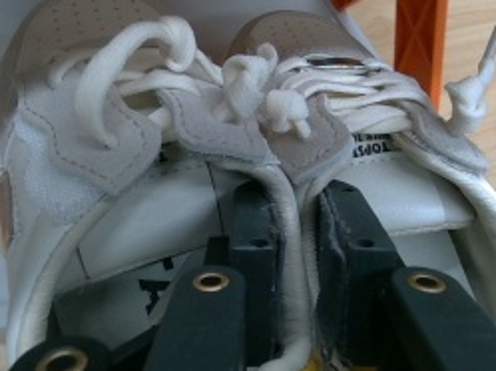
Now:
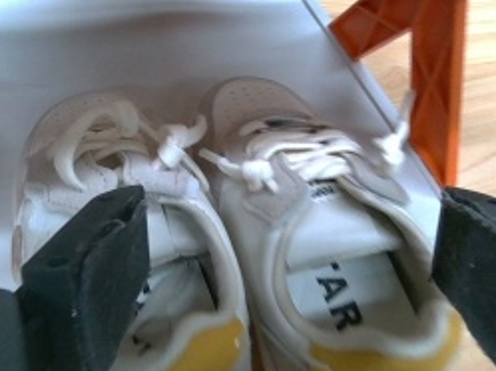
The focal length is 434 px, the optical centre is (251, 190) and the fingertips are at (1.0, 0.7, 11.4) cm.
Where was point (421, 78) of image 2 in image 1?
[405, 27]
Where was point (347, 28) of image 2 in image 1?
out of view
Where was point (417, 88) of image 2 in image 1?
[402, 38]
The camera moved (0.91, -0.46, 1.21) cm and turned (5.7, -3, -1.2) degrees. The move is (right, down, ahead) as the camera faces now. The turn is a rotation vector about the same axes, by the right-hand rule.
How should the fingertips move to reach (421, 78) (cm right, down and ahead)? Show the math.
In image 1: (405, 27)
Lens distortion: small
With the camera's turn undone = (405, 27) rotated by (-5.7, 3, 1.2) degrees = (429, 75)
Parallax in x = 429 - 421 = 8 px, too small to triangulate
Estimated depth ≈ 22.0 cm
Right of the camera = (x - centre x) × depth / focal length = (421 - 251) × 22.0 / 434 = 8.6 cm
Down from the camera = (y - centre y) × depth / focal length = (78 - 190) × 22.0 / 434 = -5.7 cm
From the fingertips = (right, down, depth) - fingertips = (8.6, -5.7, 22.0) - (1.0, 0.7, 11.4) = (7.6, -6.4, 10.6) cm
Would closing now pinch that exact spot? no
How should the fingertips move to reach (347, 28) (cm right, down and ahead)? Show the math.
In image 1: out of view, so can't triangulate
Estimated depth ≈ 27.4 cm
Right of the camera = (x - centre x) × depth / focal length = (347 - 251) × 27.4 / 434 = 6.1 cm
Down from the camera = (y - centre y) × depth / focal length = (28 - 190) × 27.4 / 434 = -10.2 cm
From the fingertips = (right, down, depth) - fingertips = (6.1, -10.2, 27.4) - (1.0, 0.7, 11.4) = (5.1, -10.9, 16.0) cm
Would closing now pinch that exact spot? no
